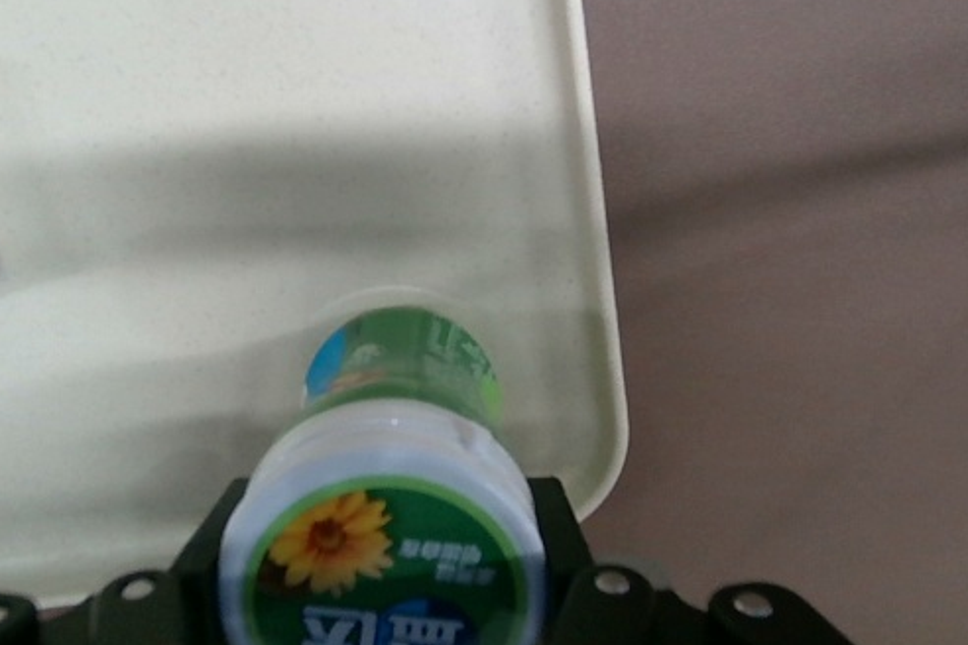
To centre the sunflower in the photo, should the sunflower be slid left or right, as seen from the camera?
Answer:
right
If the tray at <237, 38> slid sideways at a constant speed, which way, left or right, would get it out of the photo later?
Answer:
right
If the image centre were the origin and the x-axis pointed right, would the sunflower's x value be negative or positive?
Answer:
negative
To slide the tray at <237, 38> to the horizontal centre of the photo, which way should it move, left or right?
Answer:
right
